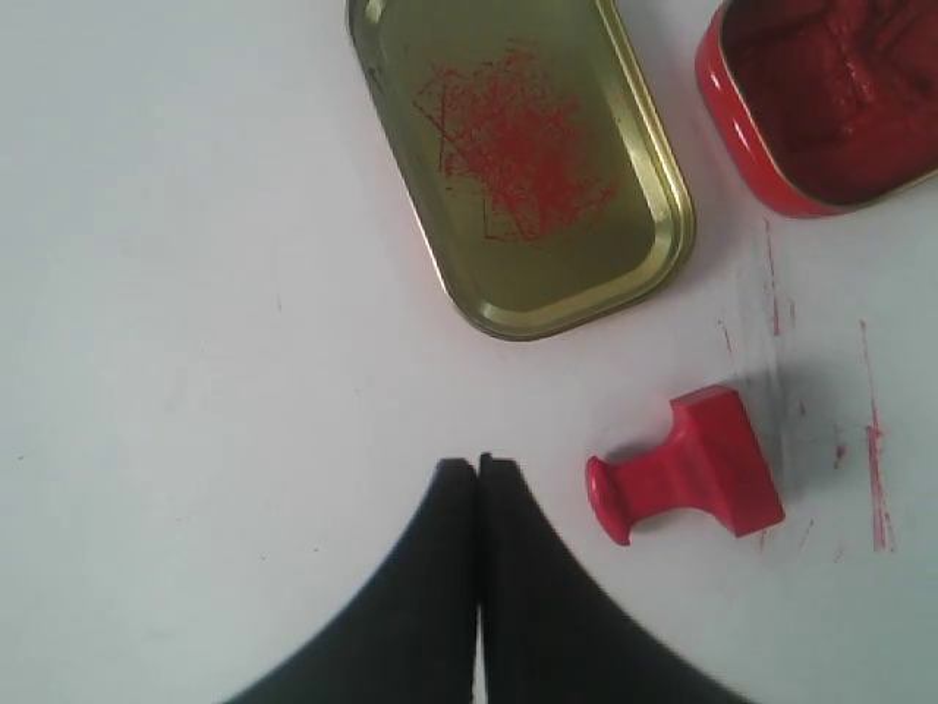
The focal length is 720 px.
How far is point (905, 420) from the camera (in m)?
0.245
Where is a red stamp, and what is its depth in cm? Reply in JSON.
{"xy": [688, 481], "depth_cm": 22.3}
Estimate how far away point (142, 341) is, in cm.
22.6
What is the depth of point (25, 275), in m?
0.226
